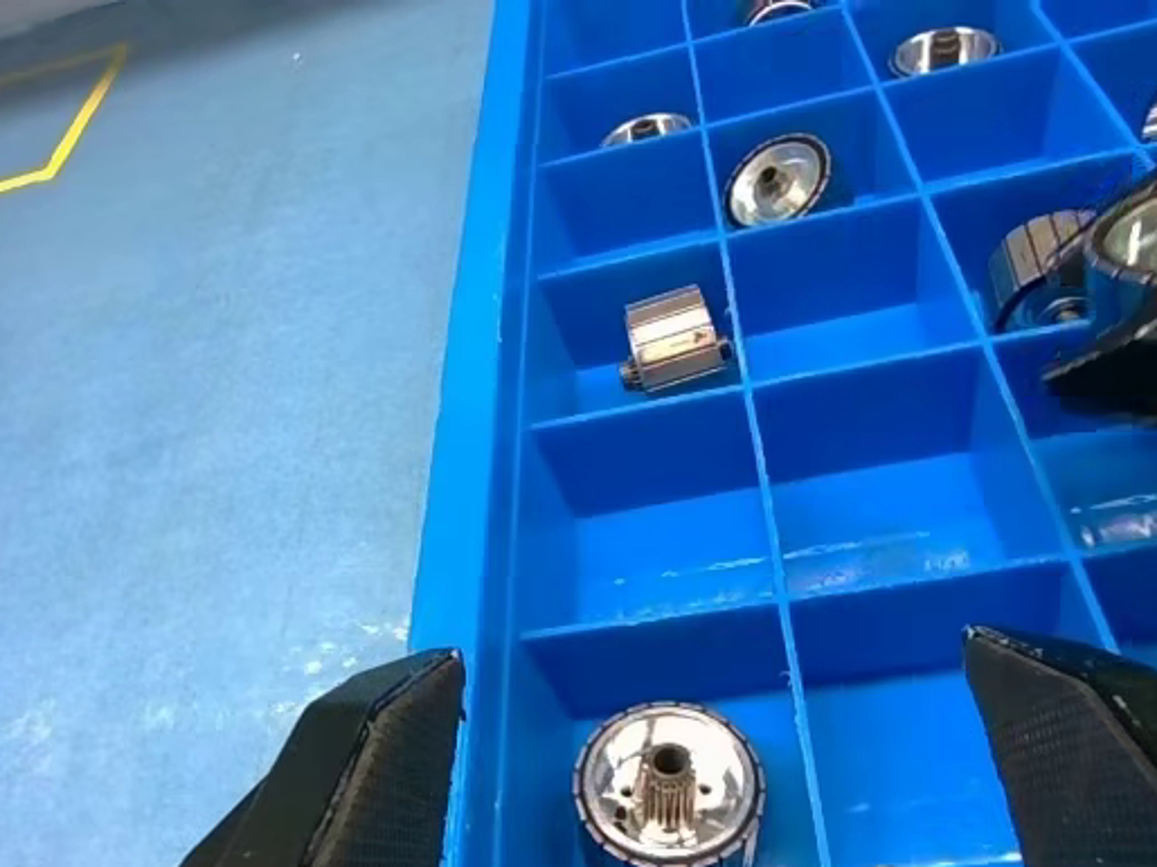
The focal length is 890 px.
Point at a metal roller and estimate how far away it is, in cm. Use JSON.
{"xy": [665, 778], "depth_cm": 16.3}
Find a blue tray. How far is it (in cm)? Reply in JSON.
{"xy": [876, 501], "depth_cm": 21.8}
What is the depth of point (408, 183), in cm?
36.8
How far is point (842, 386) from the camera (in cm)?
20.3
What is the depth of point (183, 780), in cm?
23.0
